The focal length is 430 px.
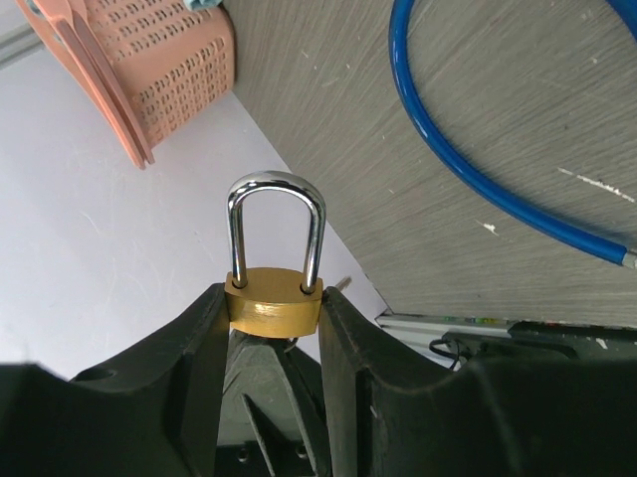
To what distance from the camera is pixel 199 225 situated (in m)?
0.706

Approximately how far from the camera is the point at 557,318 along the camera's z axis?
376 millimetres

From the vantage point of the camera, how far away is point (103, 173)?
67.5 centimetres

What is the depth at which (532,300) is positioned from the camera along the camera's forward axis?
38.8 centimetres

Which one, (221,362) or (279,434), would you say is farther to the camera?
(279,434)

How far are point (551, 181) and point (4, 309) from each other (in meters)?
0.718

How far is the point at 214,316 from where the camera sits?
111 millimetres

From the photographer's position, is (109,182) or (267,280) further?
(109,182)

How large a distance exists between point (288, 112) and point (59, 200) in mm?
400

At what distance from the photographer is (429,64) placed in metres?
0.316

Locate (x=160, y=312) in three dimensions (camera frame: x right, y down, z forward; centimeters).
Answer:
(-25.4, 11.9, 67.1)

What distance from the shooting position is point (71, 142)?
66.9cm

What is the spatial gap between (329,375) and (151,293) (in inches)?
24.38

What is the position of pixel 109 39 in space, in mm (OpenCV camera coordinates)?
(-228, -218, 451)

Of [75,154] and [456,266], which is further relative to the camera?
[75,154]

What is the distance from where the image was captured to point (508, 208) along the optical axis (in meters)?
0.324

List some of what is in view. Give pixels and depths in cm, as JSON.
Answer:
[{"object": "shackle", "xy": [276, 181], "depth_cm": 11.5}, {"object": "padlock", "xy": [274, 305], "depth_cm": 13.4}]

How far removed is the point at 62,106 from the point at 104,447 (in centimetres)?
77.7
